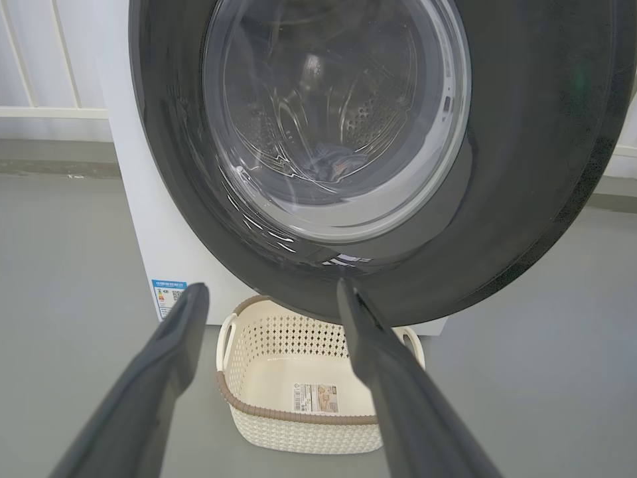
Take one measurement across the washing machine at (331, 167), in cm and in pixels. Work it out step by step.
Real size ~ 51.4 cm
Opposite edges: (121, 167), (604, 167)
Size in pixels = 604 - 121 = 483 px
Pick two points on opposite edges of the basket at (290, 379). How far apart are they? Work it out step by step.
Real size ~ 24.2 cm
Opposite edges: (254, 297), (322, 453)
Size in pixels = sqrt((322 - 254)**2 + (453 - 297)**2) = 170 px
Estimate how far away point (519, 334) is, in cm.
67.0
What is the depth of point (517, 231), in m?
0.244
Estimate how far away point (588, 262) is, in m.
0.909
